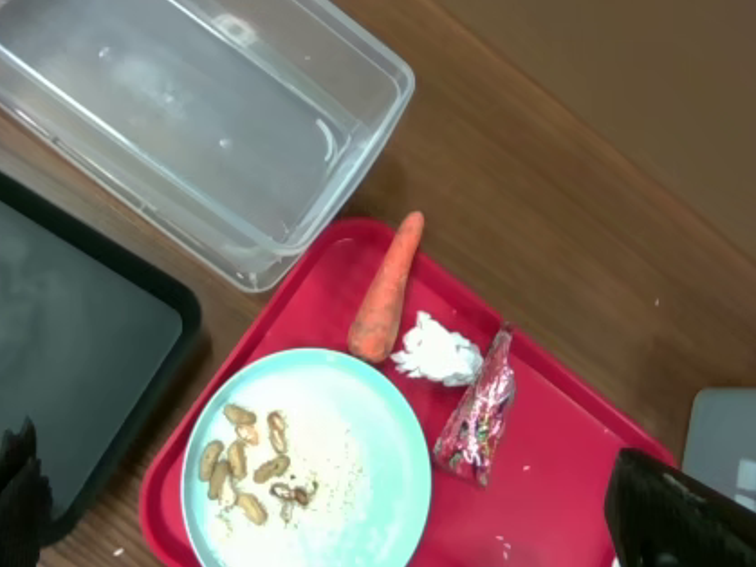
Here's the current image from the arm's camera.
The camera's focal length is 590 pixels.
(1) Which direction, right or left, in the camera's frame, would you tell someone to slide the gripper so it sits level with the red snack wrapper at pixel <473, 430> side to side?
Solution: right
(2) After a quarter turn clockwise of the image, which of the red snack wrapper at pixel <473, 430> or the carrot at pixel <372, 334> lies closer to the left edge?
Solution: the red snack wrapper
